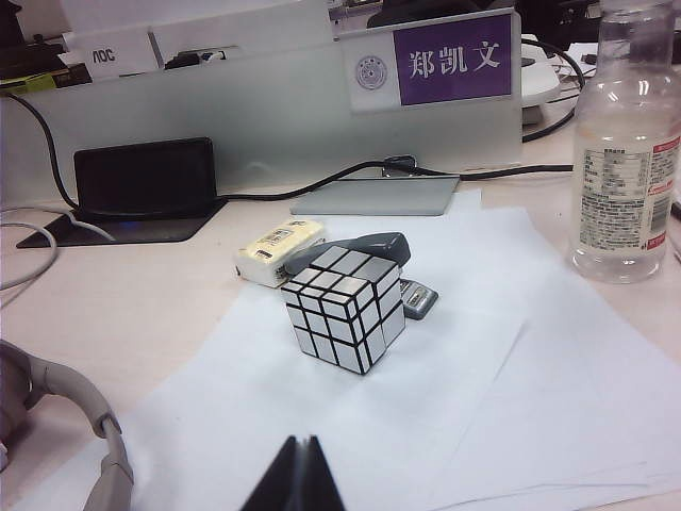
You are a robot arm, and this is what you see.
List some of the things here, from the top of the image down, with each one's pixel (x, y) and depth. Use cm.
- purple name plate: [470, 59]; 50.8 cm
- clear glass bottle: [628, 130]; 30.0 cm
- white paper sheet: [469, 199]; 50.9 cm
- yellow white eraser: [263, 261]; 41.7 cm
- silver USB flash drive: [417, 298]; 36.2 cm
- gray headphones: [25, 378]; 31.2 cm
- white paper sheet: [583, 410]; 26.4 cm
- white paper sheet: [206, 435]; 29.8 cm

